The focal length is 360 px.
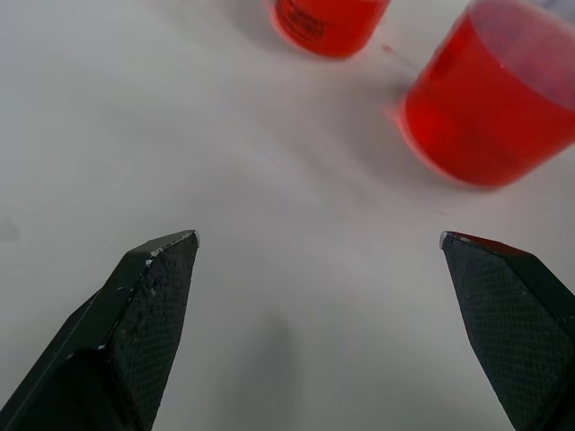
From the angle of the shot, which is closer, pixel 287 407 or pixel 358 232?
pixel 287 407

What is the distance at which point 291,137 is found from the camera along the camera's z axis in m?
0.18

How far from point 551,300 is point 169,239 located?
8.1 centimetres

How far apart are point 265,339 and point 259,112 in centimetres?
11.0

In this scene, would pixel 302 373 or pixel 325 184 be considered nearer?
pixel 302 373

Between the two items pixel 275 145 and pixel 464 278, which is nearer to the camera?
pixel 464 278

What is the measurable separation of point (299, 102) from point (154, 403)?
159 millimetres

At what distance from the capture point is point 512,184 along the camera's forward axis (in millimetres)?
212

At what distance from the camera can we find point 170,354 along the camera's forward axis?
0.08m

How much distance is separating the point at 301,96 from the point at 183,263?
0.13 m

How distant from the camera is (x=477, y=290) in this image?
0.273 feet

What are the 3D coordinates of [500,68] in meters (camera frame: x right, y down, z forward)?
(0.091, -0.063, 0.150)

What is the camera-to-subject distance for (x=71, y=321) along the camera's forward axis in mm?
63

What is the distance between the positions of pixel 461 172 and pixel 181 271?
16.1 cm

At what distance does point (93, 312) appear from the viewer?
6.1cm

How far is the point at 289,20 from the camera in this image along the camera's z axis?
7.96 inches

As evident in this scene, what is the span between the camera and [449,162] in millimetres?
187

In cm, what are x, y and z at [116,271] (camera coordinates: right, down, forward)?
(-3.4, 1.1, 7.0)

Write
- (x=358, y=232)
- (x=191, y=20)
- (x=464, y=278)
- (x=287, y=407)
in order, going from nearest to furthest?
1. (x=464, y=278)
2. (x=287, y=407)
3. (x=358, y=232)
4. (x=191, y=20)

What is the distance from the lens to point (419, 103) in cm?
19.0

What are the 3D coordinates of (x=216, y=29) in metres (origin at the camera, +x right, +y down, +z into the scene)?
(-0.040, -0.108, 0.201)

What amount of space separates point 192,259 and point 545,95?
15.5 centimetres

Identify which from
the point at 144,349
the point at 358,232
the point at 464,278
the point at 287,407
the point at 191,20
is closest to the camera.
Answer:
the point at 144,349
